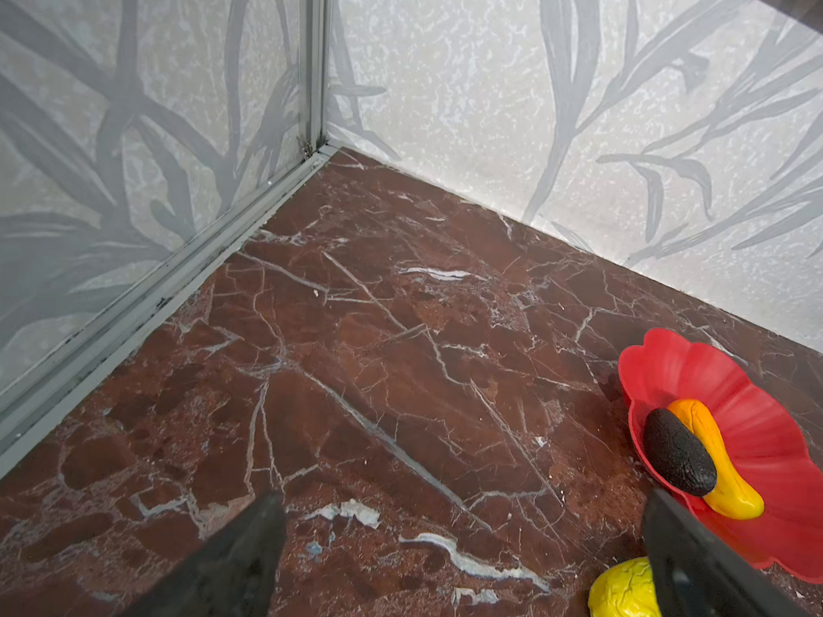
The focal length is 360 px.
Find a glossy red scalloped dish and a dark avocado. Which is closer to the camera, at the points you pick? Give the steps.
Glossy red scalloped dish: at (669, 368), depth ≈ 46.9 cm
Dark avocado: at (679, 459), depth ≈ 35.1 cm
Comparison: 35.1 < 46.9
Closer: dark avocado
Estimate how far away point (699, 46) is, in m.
0.46
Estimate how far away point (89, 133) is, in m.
0.30
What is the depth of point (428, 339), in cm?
40.4
